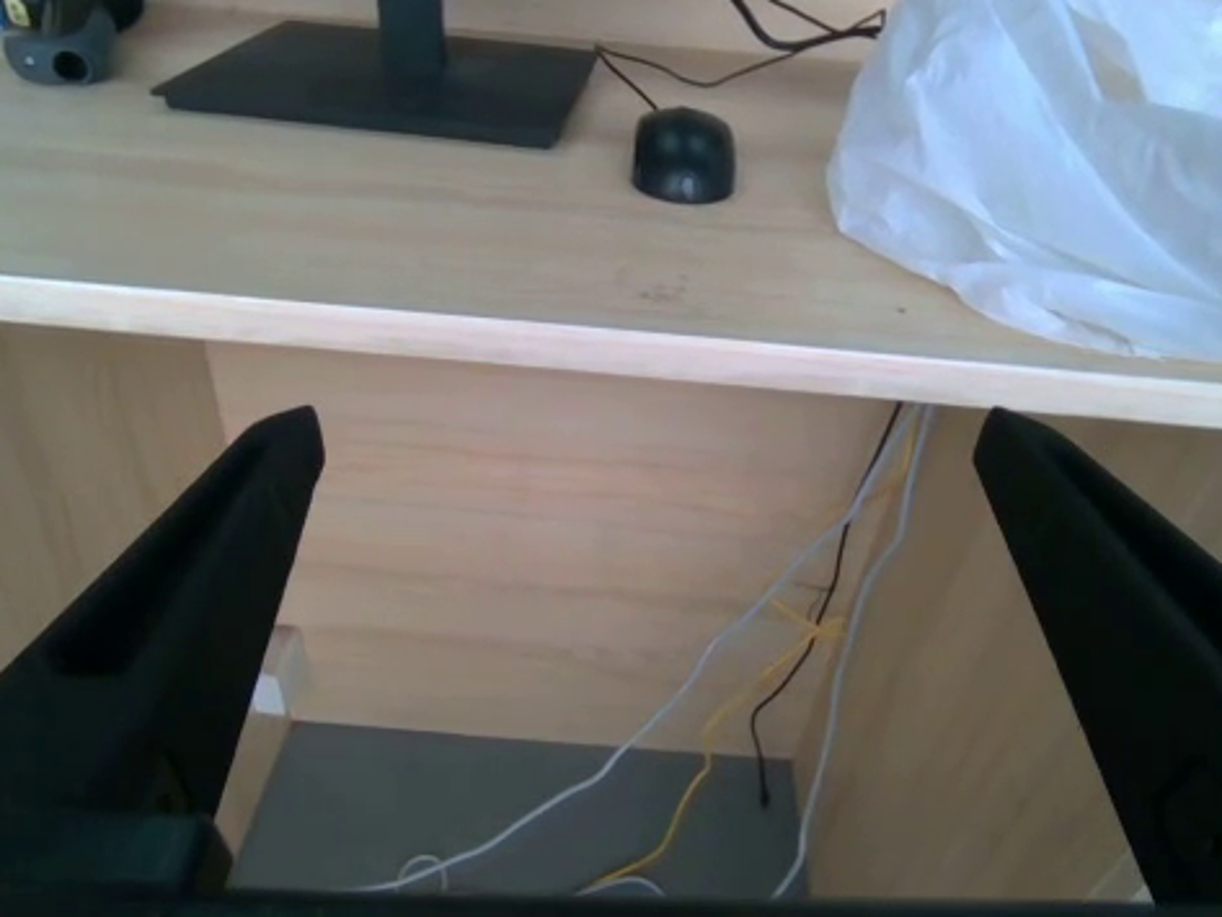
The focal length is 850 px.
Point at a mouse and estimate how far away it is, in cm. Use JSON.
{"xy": [683, 138], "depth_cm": 39.6}
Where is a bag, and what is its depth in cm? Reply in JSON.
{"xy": [1130, 169], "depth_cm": 28.0}
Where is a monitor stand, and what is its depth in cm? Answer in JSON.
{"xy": [396, 78], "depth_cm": 48.7}
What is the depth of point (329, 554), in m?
0.970
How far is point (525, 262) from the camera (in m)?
0.335
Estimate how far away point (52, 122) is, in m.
0.428
